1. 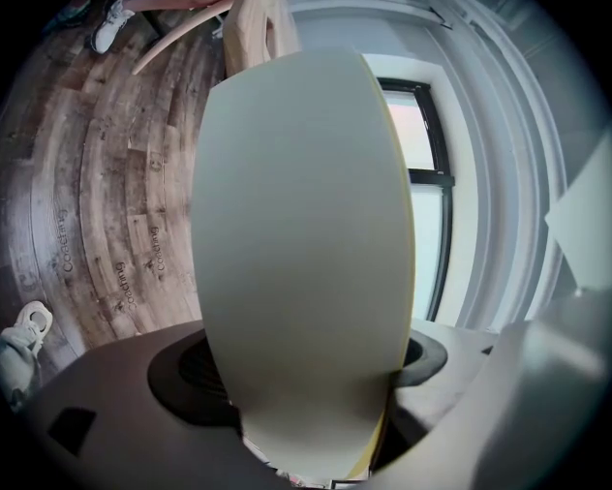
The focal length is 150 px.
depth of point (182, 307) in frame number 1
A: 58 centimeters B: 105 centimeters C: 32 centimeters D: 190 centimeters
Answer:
A
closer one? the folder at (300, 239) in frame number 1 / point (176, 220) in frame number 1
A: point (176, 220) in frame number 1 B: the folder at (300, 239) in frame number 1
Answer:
B
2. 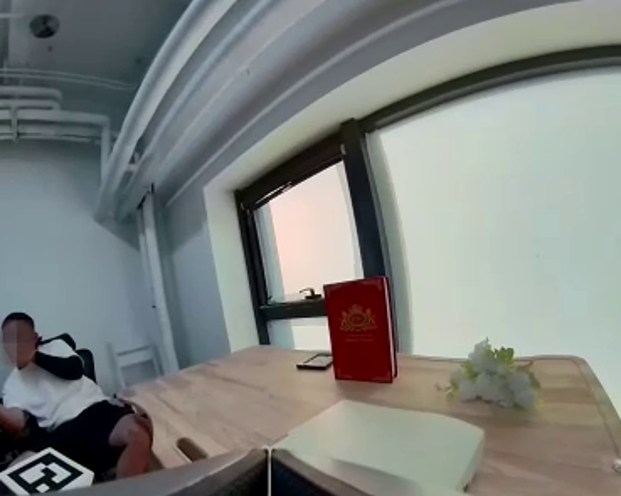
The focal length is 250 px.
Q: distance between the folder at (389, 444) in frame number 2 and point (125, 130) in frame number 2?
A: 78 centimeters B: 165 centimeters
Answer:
B
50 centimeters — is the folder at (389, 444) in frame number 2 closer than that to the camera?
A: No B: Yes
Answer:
B
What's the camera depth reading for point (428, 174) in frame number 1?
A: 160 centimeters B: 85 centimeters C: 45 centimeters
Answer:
B
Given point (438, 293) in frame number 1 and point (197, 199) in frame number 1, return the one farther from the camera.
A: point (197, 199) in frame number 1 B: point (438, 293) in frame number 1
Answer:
B
